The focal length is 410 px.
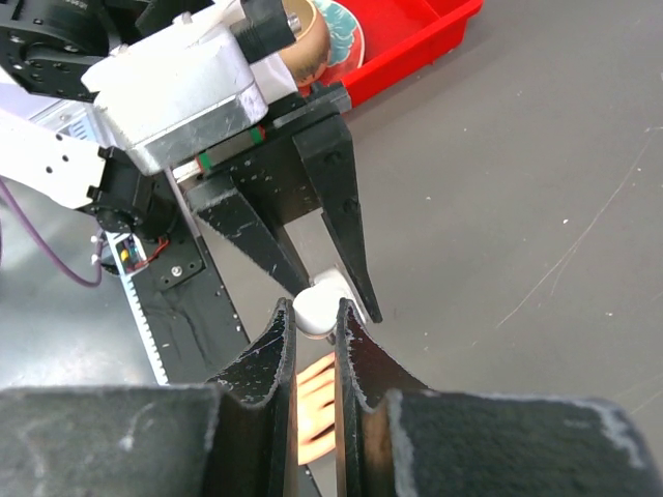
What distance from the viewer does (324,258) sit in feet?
1.698

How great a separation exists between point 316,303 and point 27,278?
0.642 m

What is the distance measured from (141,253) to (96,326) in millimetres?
115

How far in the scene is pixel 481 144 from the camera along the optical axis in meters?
0.520

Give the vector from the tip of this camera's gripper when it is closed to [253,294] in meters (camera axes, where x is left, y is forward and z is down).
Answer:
(0.097, 0.374, 0.035)

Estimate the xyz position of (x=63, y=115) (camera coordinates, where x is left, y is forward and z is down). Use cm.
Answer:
(44.3, 66.4, -22.6)

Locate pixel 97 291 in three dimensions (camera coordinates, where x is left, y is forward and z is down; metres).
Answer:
(0.328, 0.565, 0.055)

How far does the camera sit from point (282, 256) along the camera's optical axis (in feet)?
0.646

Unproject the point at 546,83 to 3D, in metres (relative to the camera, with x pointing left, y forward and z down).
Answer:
(-0.282, 0.526, -0.221)

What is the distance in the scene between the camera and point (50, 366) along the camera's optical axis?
1.793 feet

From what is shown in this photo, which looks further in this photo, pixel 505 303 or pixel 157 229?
pixel 157 229

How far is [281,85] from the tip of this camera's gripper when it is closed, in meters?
0.087

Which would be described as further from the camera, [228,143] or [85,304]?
[85,304]

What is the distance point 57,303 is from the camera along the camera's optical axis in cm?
57.2

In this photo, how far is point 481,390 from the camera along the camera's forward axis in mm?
443

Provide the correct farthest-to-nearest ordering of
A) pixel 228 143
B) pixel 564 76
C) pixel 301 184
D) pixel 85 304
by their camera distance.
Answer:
pixel 85 304 > pixel 564 76 > pixel 301 184 > pixel 228 143

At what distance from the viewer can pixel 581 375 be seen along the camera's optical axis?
0.428 m

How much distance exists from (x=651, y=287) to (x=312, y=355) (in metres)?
0.493

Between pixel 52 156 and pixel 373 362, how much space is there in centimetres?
43.4

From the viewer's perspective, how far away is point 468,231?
0.493 meters

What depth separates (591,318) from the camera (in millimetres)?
441

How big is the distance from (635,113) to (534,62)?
0.139m

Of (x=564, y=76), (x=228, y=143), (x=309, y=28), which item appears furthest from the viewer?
(x=564, y=76)

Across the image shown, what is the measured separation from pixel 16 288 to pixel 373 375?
2.288ft

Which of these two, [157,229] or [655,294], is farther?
[157,229]

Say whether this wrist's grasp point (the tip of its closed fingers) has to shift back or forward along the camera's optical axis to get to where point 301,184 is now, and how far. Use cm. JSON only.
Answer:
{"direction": "forward", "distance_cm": 5.6}

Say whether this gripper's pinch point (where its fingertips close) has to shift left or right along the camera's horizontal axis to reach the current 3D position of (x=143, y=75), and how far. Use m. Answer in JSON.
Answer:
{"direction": "left", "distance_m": 0.044}
